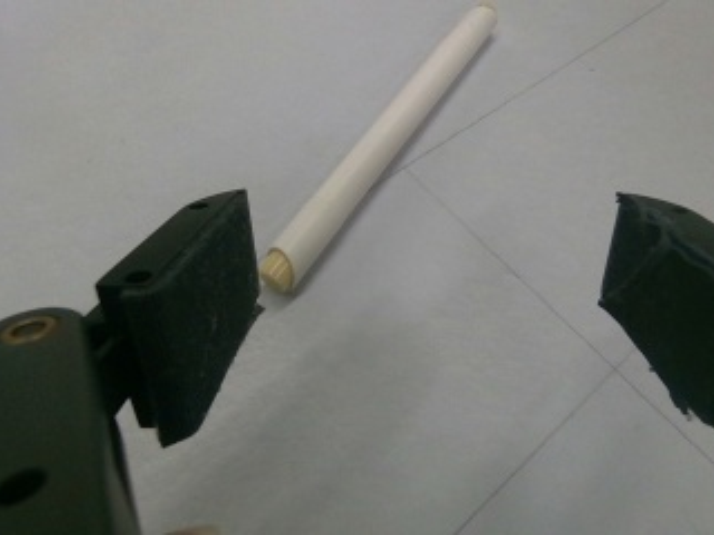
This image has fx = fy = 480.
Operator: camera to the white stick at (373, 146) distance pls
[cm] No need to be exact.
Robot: 16
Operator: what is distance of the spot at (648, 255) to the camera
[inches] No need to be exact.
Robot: 3
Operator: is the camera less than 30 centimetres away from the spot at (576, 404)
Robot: Yes.
